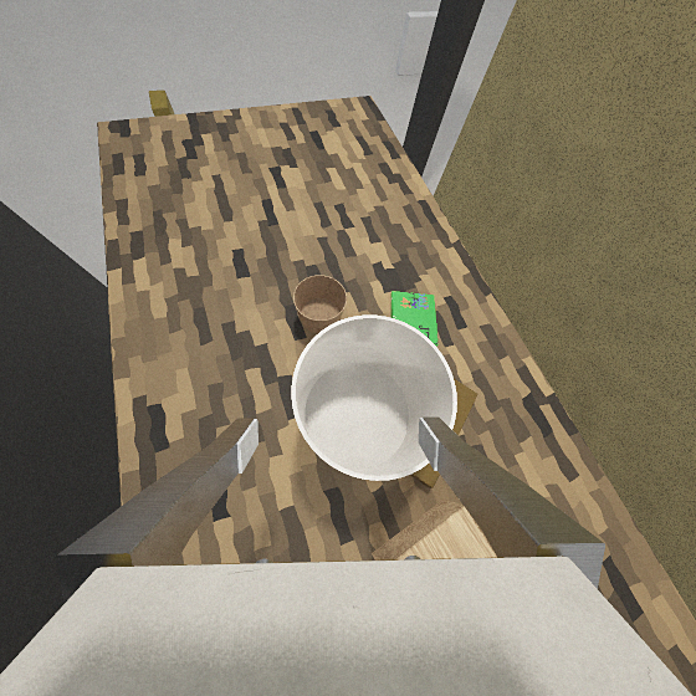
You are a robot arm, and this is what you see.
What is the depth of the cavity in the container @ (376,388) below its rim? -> approximately 114 mm
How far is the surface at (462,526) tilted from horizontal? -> approximately 0°
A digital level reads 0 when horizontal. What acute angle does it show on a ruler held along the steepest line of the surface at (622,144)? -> approximately 90°
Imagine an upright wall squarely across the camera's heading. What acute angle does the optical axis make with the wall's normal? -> approximately 67°
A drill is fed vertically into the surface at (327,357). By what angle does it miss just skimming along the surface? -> approximately 1°
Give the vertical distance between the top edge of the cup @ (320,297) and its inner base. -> approximately 42 mm
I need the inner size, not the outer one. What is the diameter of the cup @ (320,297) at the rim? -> approximately 60 mm
